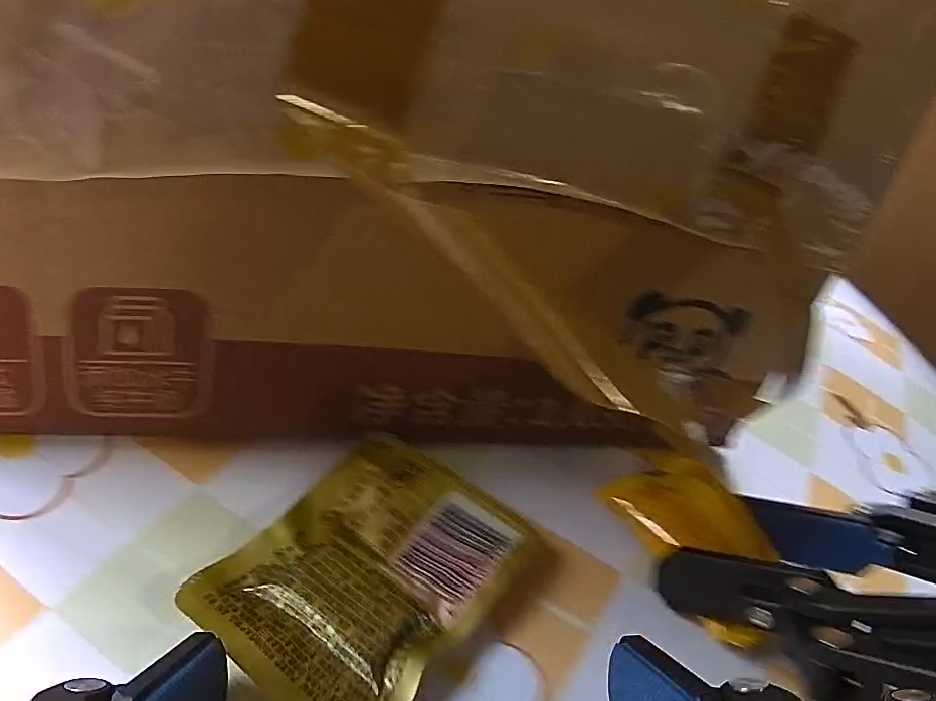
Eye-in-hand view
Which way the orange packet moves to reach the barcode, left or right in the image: left.
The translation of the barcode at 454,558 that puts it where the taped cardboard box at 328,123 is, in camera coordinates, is 2.8 centimeters left, 9.7 centimeters up and 5.4 centimeters back.
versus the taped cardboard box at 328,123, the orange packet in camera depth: farther
